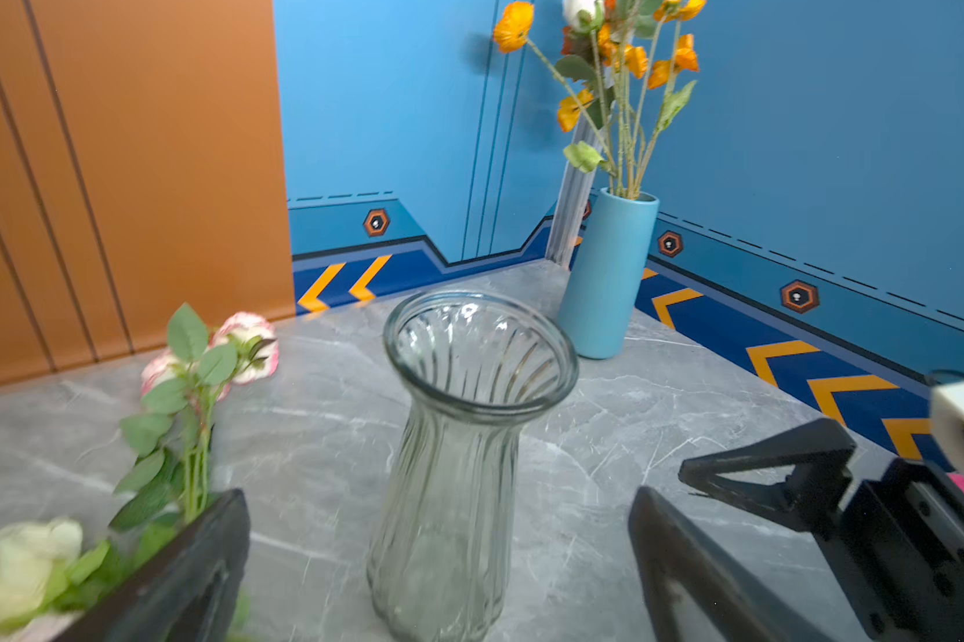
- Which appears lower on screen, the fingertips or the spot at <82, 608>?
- the spot at <82, 608>
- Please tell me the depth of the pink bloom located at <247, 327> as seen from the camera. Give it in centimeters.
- 45.1 centimeters
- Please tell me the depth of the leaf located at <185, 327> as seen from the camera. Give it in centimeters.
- 38.5 centimeters
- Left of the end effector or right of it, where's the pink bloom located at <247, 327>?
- left
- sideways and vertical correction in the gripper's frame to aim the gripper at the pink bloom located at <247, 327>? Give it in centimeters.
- left 21.8 centimeters and down 15.3 centimeters
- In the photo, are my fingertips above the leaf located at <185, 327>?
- no
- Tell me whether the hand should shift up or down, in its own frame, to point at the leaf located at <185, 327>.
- down
